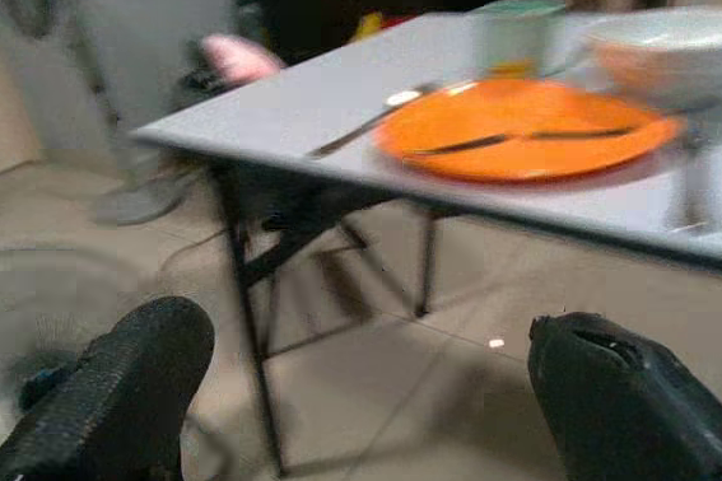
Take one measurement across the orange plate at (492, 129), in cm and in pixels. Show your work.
Actual size ≈ 23.2 cm
Endpoints: (378, 129), (679, 129)
Size in the image = 679 - 378 = 301 px
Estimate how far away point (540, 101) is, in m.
0.492
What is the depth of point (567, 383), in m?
0.084
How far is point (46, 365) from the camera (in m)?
0.759
